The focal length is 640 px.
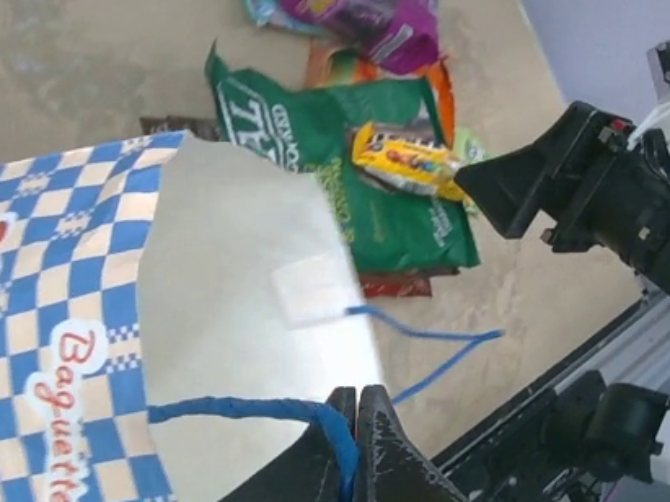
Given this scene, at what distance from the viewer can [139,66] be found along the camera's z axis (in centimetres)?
56.2

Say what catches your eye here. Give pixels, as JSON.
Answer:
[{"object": "paper bag", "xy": [12, 367]}]

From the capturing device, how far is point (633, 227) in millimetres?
386

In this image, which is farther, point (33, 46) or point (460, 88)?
point (460, 88)

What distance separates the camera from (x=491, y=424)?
650 mm

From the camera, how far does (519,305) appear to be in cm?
70.0

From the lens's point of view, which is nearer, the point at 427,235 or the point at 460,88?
the point at 427,235

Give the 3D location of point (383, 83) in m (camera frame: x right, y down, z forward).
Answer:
(0.047, -0.155, 0.600)

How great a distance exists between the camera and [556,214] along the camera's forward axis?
434 mm

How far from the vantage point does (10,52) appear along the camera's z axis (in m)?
0.519

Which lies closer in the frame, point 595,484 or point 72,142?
point 72,142

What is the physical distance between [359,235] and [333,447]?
1.414 ft

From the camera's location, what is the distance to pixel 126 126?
0.547 metres

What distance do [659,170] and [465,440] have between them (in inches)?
14.38

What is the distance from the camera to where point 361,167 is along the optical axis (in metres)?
0.561

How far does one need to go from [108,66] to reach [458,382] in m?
0.436

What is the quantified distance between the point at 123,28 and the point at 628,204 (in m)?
0.432

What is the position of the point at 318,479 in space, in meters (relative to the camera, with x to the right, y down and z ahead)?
(-0.002, 0.032, 0.087)
